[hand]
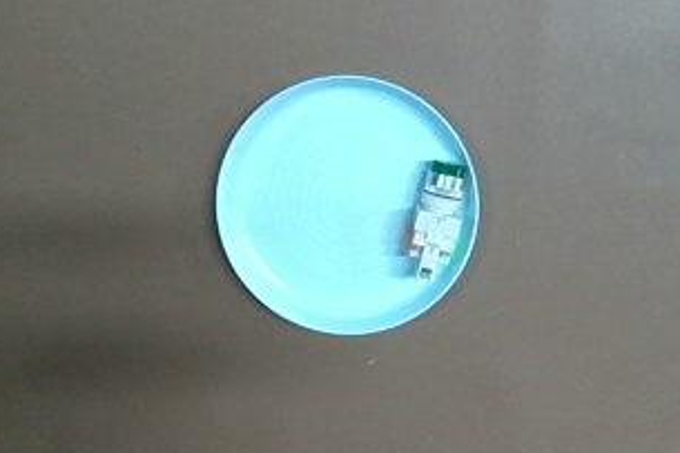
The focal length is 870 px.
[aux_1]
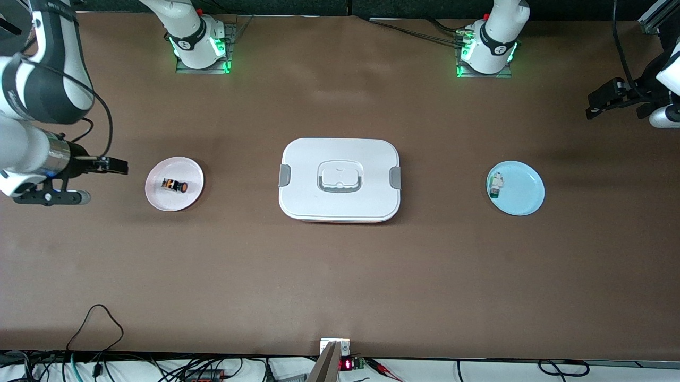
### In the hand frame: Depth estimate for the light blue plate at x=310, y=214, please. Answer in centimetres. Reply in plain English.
Its depth is about 62.4 cm.

